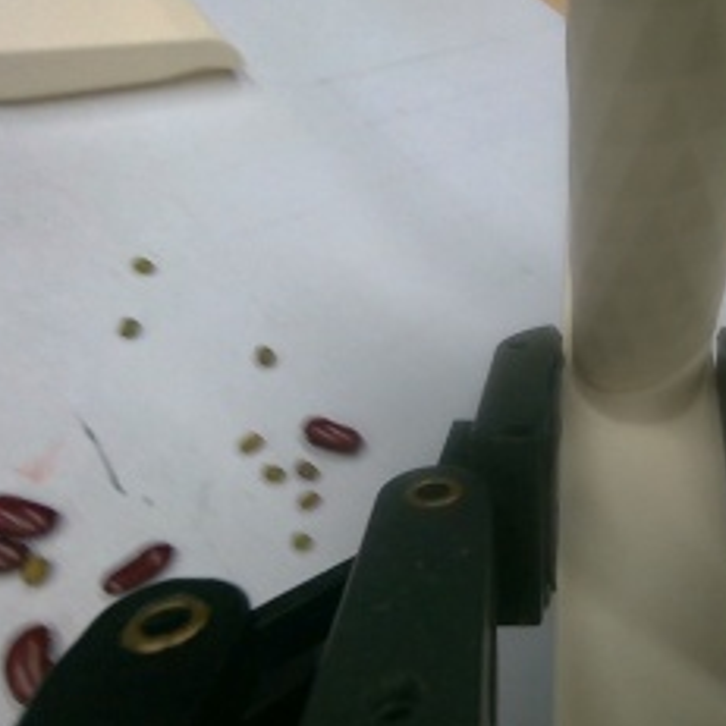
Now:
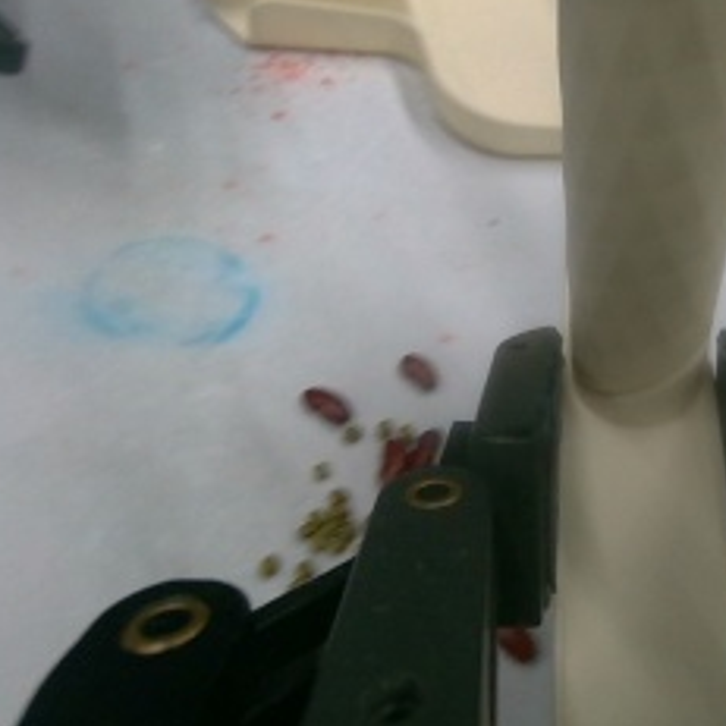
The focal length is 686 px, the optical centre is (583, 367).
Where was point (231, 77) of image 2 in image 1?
out of view
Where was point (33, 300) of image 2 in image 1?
out of view
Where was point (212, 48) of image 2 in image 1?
out of view
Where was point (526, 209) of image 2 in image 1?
[39, 170]
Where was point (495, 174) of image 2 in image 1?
out of view
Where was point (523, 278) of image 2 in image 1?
[30, 264]
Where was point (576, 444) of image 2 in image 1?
moved
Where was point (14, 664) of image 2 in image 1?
out of view
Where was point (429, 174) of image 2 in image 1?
out of view
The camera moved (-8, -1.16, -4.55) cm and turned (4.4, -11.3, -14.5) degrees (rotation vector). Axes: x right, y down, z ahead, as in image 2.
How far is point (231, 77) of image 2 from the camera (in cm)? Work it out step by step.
Same point in image 1: out of view, so can't triangulate
Estimated depth: about 27.8 cm
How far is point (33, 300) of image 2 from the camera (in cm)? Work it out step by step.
Same point in image 1: out of view, so can't triangulate
Estimated depth: about 19.8 cm
